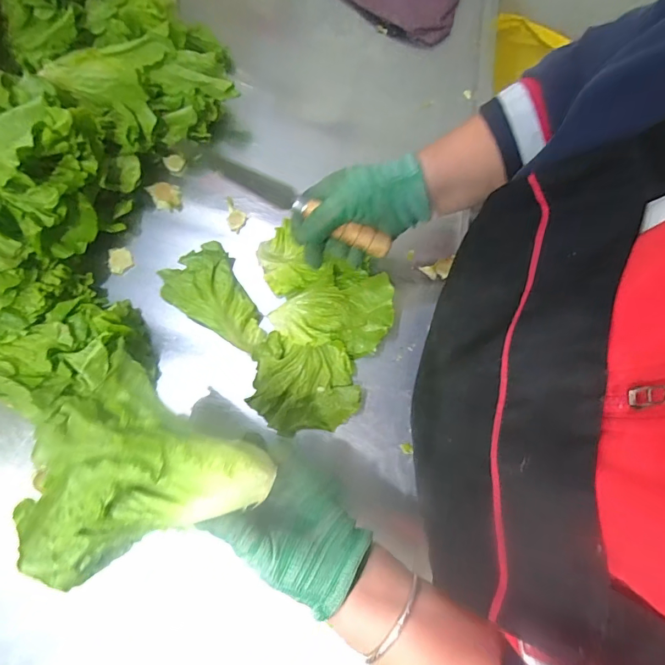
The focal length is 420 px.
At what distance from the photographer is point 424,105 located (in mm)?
610

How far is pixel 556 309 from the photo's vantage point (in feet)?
0.718

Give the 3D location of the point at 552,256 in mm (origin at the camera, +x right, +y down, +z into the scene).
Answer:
(116, -40, 225)

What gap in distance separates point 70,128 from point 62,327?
0.178 metres

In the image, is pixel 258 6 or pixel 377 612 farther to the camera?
pixel 258 6

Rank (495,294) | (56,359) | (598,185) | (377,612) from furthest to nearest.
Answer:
(56,359), (377,612), (495,294), (598,185)

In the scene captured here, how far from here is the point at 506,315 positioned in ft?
0.797

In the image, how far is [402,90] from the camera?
596 mm

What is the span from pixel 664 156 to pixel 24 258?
0.489 meters

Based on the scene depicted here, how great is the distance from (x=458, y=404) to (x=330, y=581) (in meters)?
0.149

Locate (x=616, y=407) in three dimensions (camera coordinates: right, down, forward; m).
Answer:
(0.135, 0.036, 0.201)

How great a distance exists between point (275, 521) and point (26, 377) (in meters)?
0.257

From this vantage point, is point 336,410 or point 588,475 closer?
point 588,475

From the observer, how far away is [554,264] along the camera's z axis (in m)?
0.224

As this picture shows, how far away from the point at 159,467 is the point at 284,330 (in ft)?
0.610

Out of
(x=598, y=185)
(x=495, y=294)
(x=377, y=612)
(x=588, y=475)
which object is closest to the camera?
(x=588, y=475)

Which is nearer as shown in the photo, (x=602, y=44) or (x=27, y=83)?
(x=602, y=44)

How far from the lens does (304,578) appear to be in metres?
0.285

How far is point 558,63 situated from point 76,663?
0.673 metres

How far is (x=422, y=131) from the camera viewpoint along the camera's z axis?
0.654 metres

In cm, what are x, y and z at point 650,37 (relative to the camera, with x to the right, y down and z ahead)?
(14.8, -13.7, 19.8)

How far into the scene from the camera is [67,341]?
38.5 centimetres

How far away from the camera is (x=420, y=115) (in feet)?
2.051
